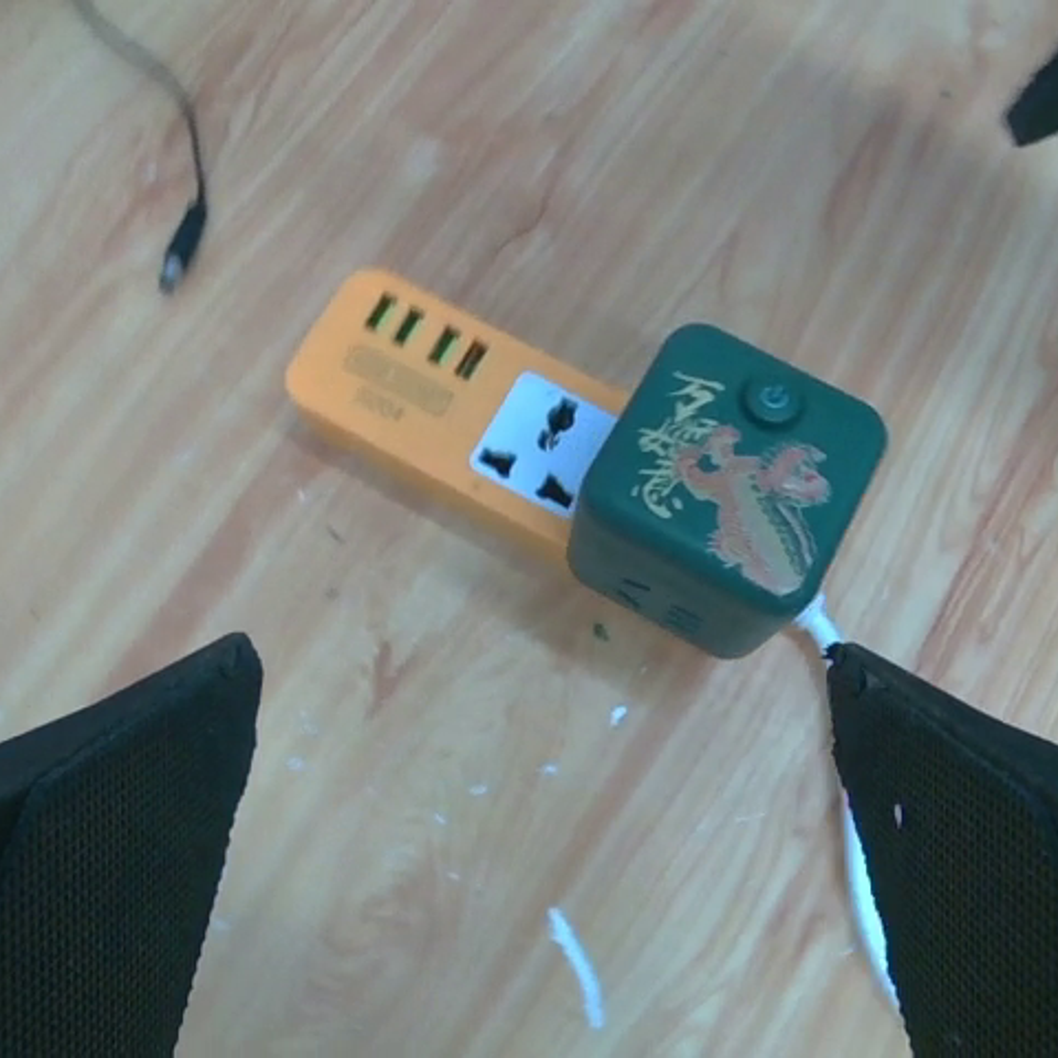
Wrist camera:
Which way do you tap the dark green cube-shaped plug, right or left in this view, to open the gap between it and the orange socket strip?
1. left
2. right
2
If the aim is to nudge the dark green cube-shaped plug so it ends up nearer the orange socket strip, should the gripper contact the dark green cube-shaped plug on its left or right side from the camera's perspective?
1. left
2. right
2
